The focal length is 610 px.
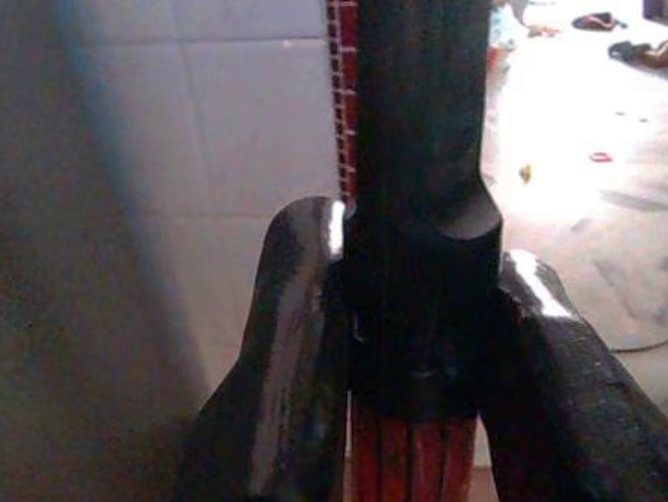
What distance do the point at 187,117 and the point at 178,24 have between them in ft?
0.380

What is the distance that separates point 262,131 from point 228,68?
0.087 meters

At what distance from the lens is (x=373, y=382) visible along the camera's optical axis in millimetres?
86

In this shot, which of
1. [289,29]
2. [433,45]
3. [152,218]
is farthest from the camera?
[152,218]

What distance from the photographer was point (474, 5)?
6.8cm

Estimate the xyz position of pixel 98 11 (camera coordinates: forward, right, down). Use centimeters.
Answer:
(75.7, -28.2, -28.8)

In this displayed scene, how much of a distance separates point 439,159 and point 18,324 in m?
0.606

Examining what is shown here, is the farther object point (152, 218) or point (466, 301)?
point (152, 218)

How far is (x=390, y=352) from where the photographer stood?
8.2cm

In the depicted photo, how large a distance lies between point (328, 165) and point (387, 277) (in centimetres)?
73.8

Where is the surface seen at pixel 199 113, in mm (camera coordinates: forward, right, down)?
(803, -171, -177)

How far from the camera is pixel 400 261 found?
0.249ft

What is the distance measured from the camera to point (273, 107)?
0.780 m

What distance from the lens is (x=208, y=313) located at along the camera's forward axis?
0.971m

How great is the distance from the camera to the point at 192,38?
29.66 inches

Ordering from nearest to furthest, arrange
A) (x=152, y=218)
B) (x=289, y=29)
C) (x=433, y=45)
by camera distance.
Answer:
(x=433, y=45)
(x=289, y=29)
(x=152, y=218)

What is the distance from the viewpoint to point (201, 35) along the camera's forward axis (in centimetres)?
74.9

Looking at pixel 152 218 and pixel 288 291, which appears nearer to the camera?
pixel 288 291

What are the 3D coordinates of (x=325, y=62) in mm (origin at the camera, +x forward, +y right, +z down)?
(738, -9, -226)

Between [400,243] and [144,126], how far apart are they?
0.811 metres

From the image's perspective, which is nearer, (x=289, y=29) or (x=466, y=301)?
(x=466, y=301)

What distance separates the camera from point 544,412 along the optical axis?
6.5 centimetres
